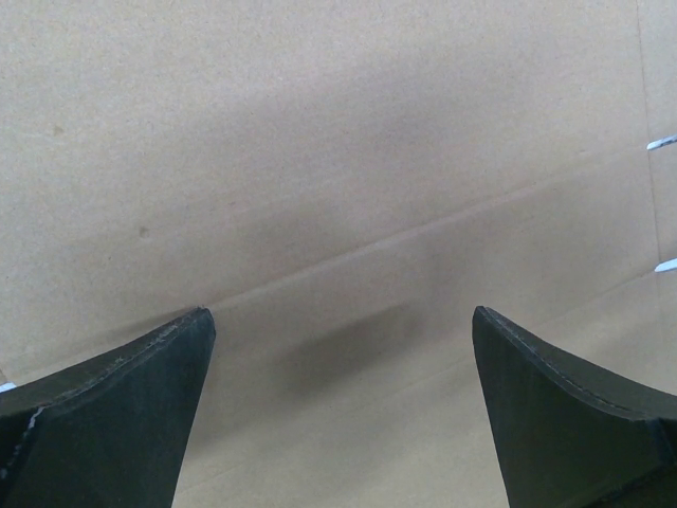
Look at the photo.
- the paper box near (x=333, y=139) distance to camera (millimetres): 156
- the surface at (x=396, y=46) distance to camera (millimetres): 157
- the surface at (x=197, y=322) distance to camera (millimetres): 137
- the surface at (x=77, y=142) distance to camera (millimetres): 135
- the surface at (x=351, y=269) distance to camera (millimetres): 166
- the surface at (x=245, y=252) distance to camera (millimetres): 154
